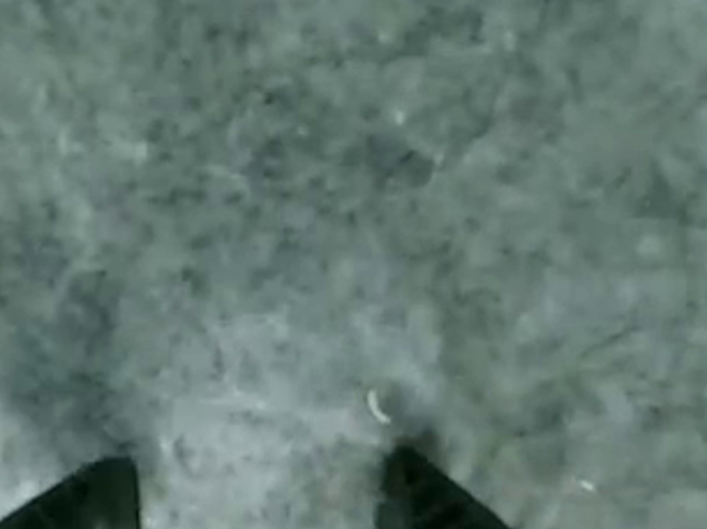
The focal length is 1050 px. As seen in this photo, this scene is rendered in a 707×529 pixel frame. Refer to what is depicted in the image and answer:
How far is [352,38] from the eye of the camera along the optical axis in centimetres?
11.5

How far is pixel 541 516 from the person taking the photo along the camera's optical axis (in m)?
0.149

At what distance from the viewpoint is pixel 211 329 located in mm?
128

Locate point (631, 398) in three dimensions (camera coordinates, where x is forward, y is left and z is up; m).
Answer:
(0.142, -0.035, -0.017)

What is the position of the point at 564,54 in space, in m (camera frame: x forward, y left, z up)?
(0.119, -0.022, 0.022)

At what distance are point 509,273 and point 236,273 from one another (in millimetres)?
33

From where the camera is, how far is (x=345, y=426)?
13.7 centimetres

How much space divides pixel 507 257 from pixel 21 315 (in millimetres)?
59

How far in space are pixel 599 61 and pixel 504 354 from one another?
0.123 feet

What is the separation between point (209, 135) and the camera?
0.117 m

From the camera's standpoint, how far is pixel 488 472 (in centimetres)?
14.5

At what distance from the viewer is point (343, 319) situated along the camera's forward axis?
0.130 m

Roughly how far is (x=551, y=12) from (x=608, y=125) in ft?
0.049

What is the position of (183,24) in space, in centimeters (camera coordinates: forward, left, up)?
(11.1, 1.8, 2.5)

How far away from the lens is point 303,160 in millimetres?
120

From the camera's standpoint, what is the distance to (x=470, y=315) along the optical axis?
13.3 cm

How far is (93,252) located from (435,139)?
4.1 centimetres
